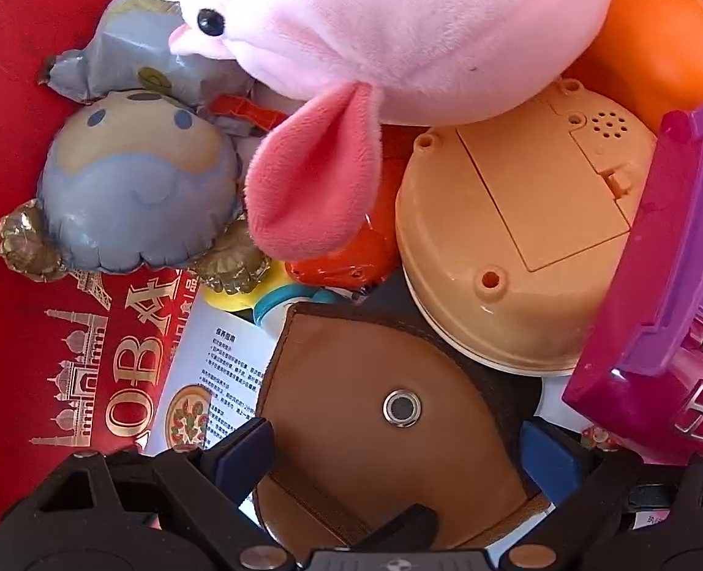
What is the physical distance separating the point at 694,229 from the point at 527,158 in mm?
60

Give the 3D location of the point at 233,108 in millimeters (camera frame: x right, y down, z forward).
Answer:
(-59, -87, 207)

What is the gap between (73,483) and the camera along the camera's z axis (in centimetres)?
7.4

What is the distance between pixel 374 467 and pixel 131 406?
0.177m

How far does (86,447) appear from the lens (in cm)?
22.3

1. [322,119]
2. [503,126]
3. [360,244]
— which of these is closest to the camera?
[322,119]

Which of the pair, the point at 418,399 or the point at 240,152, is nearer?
the point at 418,399

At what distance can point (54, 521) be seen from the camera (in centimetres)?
5.5

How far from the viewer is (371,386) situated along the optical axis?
0.159 m

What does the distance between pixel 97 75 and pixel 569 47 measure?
202mm

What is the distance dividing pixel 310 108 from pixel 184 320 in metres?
0.210

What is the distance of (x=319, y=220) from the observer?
10.1 centimetres

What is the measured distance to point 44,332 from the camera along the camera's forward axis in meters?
0.197

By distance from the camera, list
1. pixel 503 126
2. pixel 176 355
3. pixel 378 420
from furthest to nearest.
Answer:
pixel 176 355
pixel 378 420
pixel 503 126

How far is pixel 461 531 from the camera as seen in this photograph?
5.26 inches

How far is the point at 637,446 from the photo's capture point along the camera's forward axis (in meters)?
0.092

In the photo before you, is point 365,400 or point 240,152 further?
point 240,152

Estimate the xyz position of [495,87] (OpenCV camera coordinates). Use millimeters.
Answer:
(32, -47, 97)

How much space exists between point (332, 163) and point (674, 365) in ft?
0.285

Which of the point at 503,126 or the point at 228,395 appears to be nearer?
the point at 503,126

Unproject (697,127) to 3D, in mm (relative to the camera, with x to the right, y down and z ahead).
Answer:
(83, -41, 84)

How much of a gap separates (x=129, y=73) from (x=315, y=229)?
15.9 cm

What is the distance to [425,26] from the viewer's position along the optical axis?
8.0 cm
